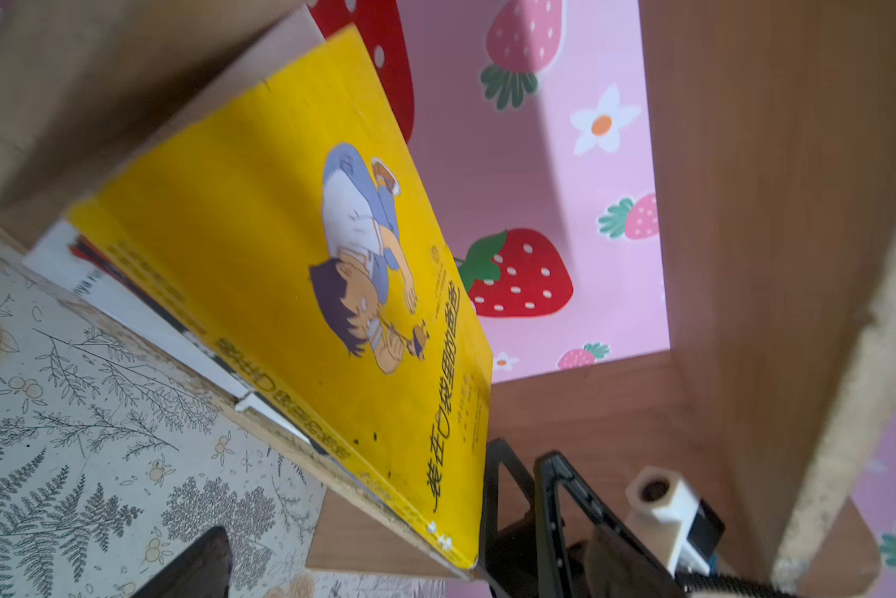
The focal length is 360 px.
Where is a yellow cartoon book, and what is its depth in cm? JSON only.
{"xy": [270, 223], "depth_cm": 11.0}
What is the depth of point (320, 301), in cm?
12.4
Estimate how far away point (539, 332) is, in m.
0.62
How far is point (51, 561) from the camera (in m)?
0.25
